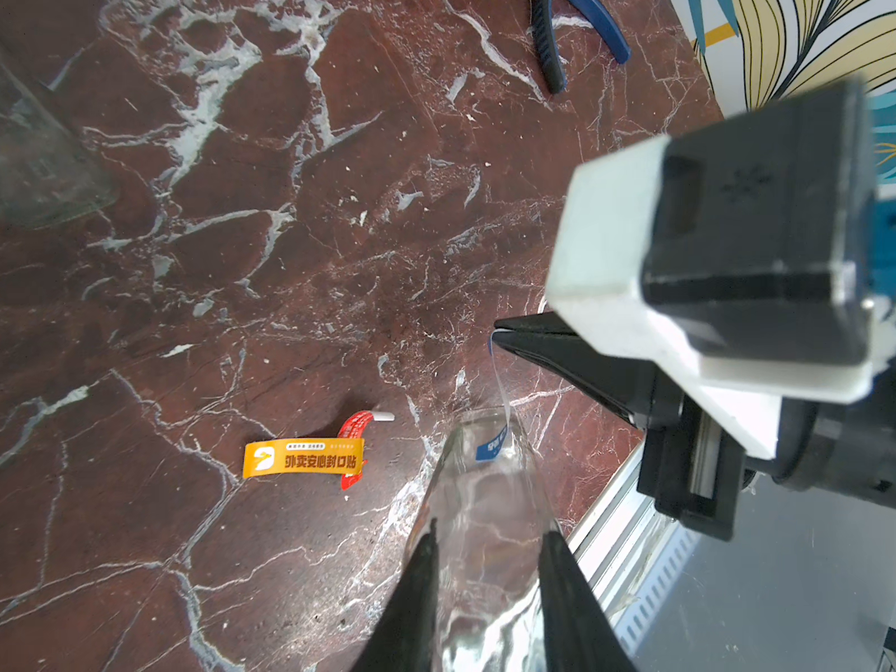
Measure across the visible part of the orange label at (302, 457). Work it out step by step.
Physical size ≈ 7.2 cm
Endpoints: (244, 459), (362, 455)
Size in the image = √((362 − 244)² + (459 − 455)²) = 118 px
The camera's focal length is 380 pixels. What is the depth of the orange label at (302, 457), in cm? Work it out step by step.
Depth = focal length × physical size ÷ size in the image = 380 × 7.2 ÷ 118 = 23.2 cm
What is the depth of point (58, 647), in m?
0.198
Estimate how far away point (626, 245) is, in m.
0.065
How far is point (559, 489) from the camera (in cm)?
34.2
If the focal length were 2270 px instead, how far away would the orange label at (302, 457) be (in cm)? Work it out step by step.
Depth = focal length × physical size ÷ size in the image = 2270 × 7.2 ÷ 118 = 138.5 cm
